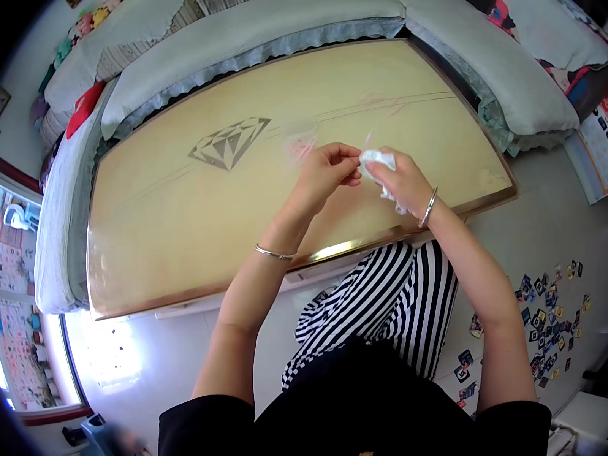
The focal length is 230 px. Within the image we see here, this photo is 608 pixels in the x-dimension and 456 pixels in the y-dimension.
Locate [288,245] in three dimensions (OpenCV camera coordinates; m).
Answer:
(-0.021, 0.023, 0.320)

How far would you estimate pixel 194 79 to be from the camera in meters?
0.923

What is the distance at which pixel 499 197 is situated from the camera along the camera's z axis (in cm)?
38.4

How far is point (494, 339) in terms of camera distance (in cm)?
21.3

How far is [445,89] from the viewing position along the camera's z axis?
1.534 feet

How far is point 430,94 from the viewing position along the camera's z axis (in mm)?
470

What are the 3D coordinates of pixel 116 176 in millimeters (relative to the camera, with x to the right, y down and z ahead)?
(-625, -171, 574)

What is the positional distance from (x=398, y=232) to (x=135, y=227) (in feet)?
2.148

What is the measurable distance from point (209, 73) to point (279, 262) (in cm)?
113.2

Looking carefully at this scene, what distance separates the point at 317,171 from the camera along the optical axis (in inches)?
11.98

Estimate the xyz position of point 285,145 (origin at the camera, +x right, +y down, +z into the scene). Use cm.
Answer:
(-4.3, -17.8, 48.6)

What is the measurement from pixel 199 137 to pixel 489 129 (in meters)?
0.991

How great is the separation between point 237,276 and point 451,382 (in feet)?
3.112

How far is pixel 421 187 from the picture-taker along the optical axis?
0.276 meters

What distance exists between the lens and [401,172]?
281 mm

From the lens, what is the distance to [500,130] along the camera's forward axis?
61.6 centimetres
